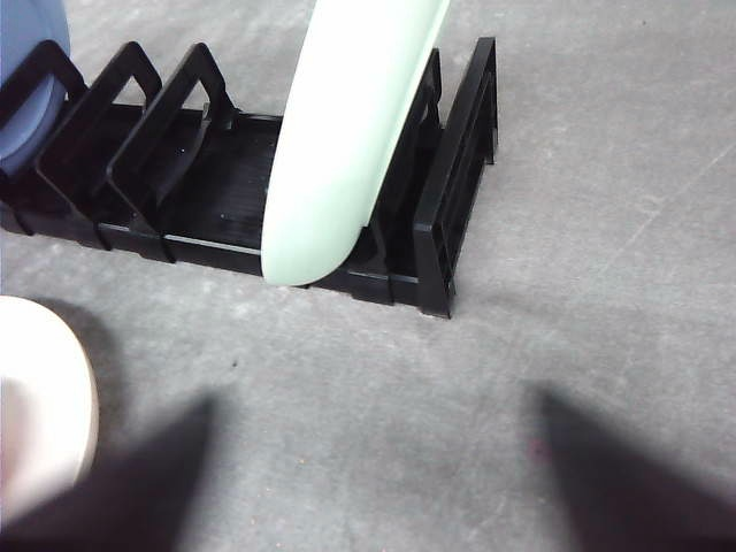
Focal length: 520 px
In this picture, how far from the camera is the surface at column 327, row 75?
Options: 445 millimeters | 301 millimeters | 203 millimeters | 137 millimeters
137 millimeters
In this picture, how far from the camera is the surface at column 623, row 369?
Options: 142 millimeters | 237 millimeters | 398 millimeters
237 millimeters
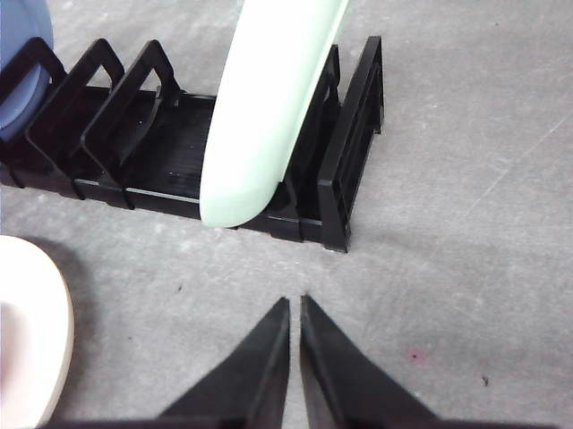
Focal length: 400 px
In this picture, how far from the camera is the surface at column 132, row 27?
Options: 1036 millimeters | 471 millimeters | 214 millimeters
471 millimeters
In this picture, how far from the camera is the surface at column 340, row 356?
Options: 54 millimeters | 33 millimeters | 87 millimeters
87 millimeters
